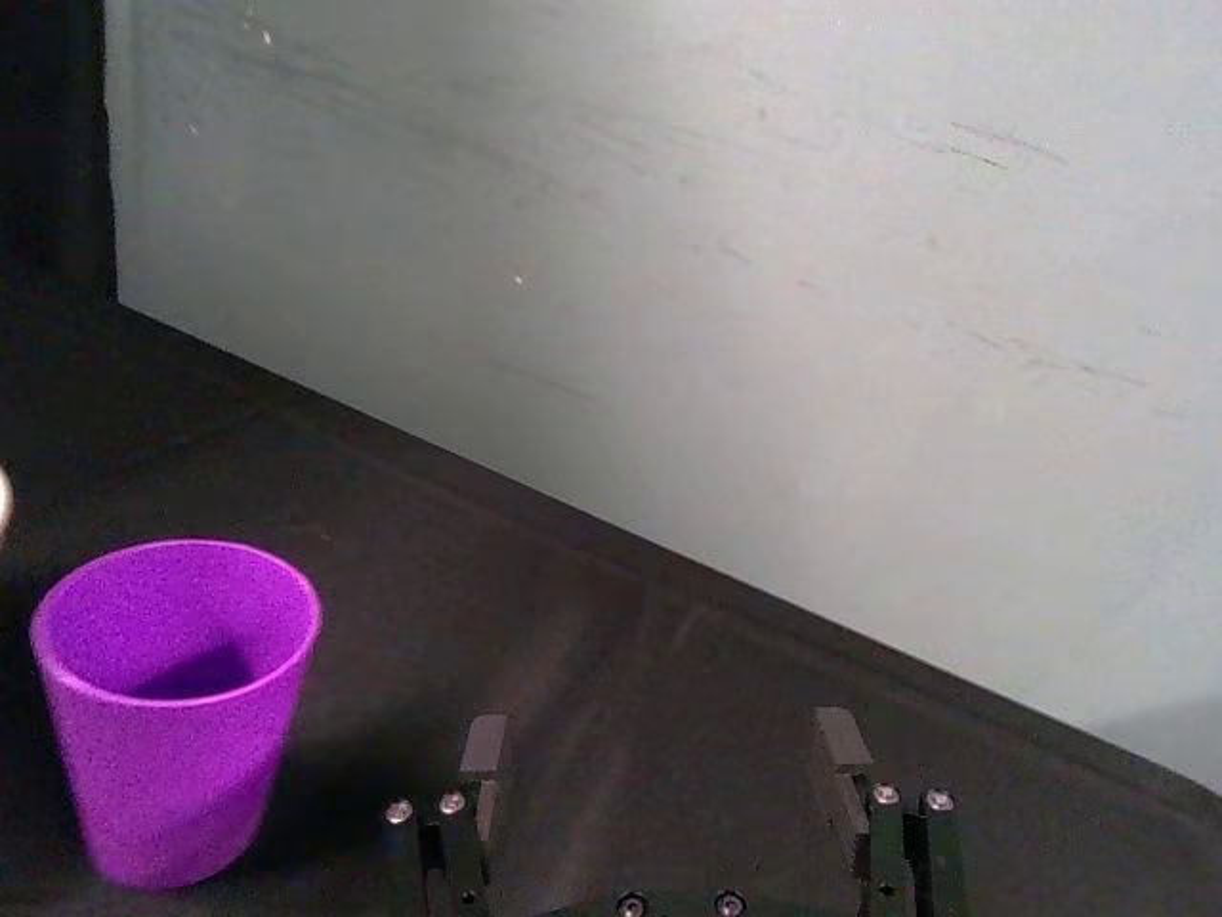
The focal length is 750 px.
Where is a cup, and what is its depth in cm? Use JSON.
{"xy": [174, 734], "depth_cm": 17.1}
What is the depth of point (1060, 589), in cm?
66.6
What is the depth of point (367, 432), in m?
0.457
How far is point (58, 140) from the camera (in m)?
0.756
